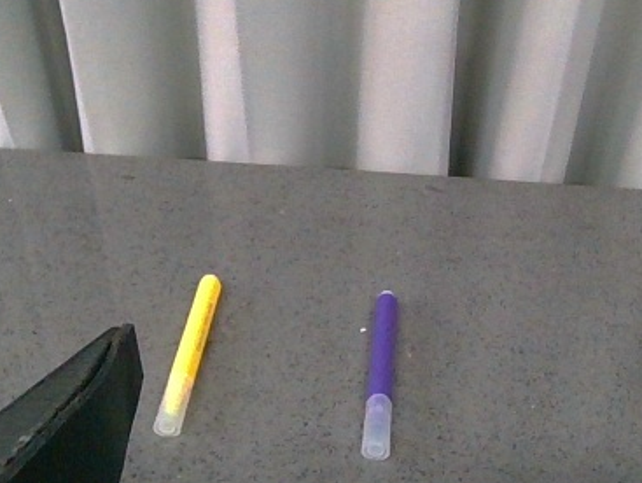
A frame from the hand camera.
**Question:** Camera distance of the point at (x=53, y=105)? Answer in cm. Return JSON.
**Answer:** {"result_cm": 69.3}

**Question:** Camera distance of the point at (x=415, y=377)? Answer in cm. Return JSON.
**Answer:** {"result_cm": 44.6}

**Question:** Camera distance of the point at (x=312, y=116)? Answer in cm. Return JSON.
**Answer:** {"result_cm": 66.2}

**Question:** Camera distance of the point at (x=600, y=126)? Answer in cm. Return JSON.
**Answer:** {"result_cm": 67.0}

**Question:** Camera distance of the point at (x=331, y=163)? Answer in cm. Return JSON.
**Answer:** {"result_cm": 71.0}

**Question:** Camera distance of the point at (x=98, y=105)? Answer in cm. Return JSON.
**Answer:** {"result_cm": 64.7}

